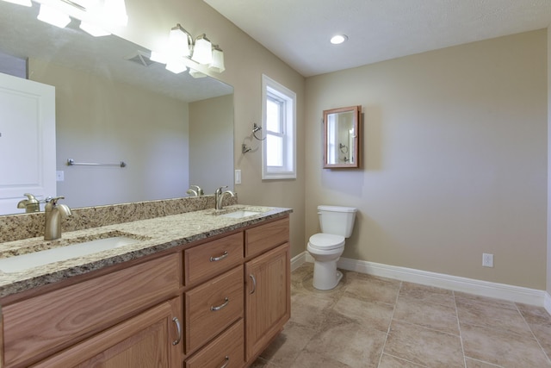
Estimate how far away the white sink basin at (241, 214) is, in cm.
190.2
